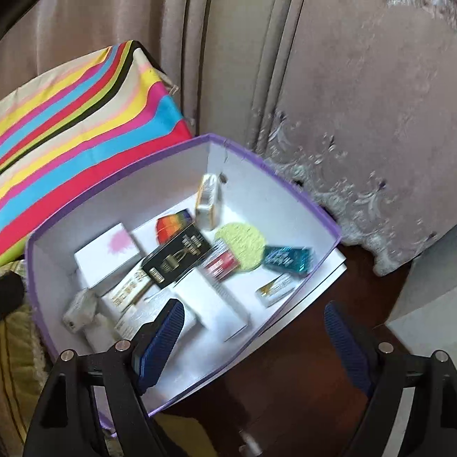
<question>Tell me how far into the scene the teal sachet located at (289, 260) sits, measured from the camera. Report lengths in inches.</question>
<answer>About 10.6 in</answer>
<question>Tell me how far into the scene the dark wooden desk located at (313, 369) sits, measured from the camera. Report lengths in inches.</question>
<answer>About 27.3 in</answer>
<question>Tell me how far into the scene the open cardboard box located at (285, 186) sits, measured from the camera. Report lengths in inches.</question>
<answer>About 10.2 in</answer>
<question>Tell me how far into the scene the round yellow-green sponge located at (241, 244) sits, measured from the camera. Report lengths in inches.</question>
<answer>About 12.2 in</answer>
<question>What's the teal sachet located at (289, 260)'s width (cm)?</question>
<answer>About 3.3 cm</answer>
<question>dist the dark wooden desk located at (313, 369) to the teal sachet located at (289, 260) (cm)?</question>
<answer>About 65.1 cm</answer>
